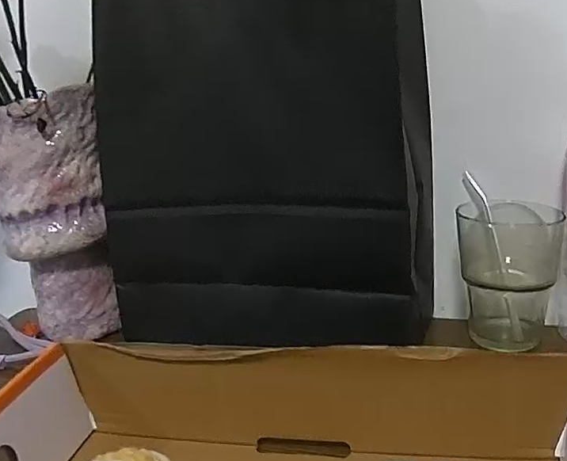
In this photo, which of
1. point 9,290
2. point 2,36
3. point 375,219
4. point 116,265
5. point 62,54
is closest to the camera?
point 375,219

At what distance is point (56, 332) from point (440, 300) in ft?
1.21

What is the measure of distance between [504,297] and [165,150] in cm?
28.5

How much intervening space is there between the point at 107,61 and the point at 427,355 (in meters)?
0.34

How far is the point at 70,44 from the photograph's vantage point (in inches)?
22.82

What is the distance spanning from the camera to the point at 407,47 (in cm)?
38.4

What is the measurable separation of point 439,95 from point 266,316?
23.1cm

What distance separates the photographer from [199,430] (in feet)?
1.19

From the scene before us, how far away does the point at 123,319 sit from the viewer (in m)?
0.50

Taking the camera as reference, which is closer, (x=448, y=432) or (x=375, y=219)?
(x=448, y=432)

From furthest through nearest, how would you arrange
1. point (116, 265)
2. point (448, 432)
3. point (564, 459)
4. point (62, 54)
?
1. point (62, 54)
2. point (116, 265)
3. point (448, 432)
4. point (564, 459)

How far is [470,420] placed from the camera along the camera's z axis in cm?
30.7

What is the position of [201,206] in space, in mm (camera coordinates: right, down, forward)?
(-63, -20, 457)

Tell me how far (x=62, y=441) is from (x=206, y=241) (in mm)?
186

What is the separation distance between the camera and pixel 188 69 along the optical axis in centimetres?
43.3

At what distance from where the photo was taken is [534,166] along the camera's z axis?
46.1 centimetres

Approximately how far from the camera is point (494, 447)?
1.005ft

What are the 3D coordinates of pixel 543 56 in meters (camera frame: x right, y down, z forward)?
(0.201, -0.152, 0.432)

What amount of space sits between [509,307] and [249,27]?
28.7 centimetres

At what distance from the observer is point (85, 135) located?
50.8cm

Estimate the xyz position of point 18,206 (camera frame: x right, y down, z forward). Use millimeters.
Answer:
(-238, -34, 497)

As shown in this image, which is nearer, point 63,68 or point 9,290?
point 63,68

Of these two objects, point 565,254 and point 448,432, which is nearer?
point 448,432
